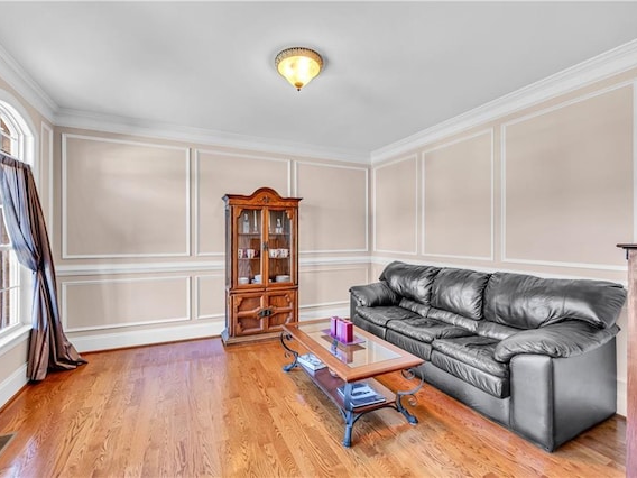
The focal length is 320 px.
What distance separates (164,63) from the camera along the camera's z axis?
8.06 ft

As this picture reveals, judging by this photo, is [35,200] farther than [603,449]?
Yes

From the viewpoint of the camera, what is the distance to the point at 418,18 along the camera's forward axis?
6.53ft

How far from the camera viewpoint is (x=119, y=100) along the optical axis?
3.13 m

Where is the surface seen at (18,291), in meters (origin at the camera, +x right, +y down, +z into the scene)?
(-2.75, 0.48, 2.83)

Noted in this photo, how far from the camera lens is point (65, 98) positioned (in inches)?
120

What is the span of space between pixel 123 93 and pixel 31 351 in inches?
98.4

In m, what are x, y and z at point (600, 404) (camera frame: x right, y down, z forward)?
(1.93, 1.13, 2.22)

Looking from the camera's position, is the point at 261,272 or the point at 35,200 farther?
the point at 261,272

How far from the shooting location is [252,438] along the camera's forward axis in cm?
205

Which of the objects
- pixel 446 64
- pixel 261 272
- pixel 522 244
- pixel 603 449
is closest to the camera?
pixel 603 449

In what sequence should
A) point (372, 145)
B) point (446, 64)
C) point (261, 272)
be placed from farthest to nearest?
point (372, 145) → point (261, 272) → point (446, 64)

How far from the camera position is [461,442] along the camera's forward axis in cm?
204

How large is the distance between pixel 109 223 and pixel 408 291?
11.7ft

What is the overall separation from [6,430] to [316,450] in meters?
2.10

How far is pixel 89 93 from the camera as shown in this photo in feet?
9.73

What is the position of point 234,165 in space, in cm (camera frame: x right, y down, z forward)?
(-113, -99, 424)

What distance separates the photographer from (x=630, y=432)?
1.50m

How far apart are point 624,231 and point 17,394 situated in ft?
16.1

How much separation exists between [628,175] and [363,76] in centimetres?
214

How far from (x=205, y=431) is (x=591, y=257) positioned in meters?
3.20

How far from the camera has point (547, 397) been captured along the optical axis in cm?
191
